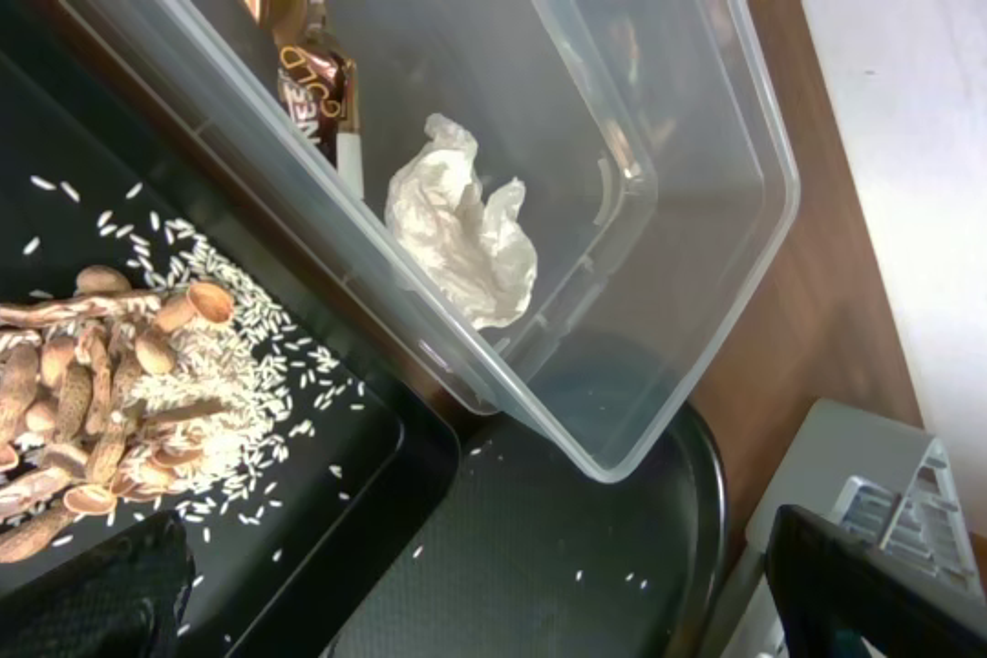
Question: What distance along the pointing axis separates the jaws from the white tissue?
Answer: 6.8 in

